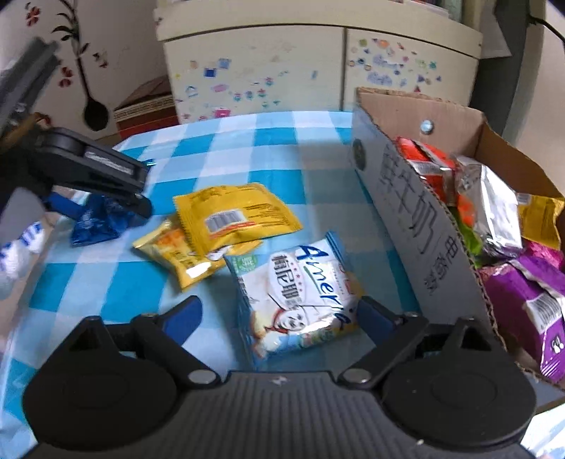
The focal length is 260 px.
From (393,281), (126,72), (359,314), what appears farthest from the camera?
(126,72)

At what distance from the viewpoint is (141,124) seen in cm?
52.6

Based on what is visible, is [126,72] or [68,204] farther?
[126,72]

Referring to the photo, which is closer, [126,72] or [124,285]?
[124,285]

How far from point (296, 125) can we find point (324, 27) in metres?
0.160

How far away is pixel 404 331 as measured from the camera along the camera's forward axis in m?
0.076

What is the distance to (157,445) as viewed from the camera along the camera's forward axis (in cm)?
3.3

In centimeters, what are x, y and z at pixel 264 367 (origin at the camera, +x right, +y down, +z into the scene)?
(-0.8, 7.1, 13.3)

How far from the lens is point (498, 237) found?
0.427 feet

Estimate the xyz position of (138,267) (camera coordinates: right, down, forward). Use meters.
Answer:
(-0.115, 0.024, 0.191)

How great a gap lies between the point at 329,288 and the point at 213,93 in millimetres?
351

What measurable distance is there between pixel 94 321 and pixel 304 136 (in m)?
0.310

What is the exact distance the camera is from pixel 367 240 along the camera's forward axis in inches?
7.81

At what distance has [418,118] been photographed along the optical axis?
24.4 cm

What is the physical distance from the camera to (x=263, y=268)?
152 millimetres

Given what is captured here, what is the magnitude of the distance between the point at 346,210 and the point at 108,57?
3.112 ft

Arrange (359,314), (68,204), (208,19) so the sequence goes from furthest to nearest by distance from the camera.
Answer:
(208,19)
(68,204)
(359,314)

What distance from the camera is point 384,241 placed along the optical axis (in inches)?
7.75

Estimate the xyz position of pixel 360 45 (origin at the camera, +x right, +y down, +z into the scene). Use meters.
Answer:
(0.120, -0.286, 0.300)

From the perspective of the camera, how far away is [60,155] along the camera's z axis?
4.17 inches

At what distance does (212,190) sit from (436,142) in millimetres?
262

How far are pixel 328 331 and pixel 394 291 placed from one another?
6.3 centimetres

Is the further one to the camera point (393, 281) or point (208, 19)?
point (208, 19)
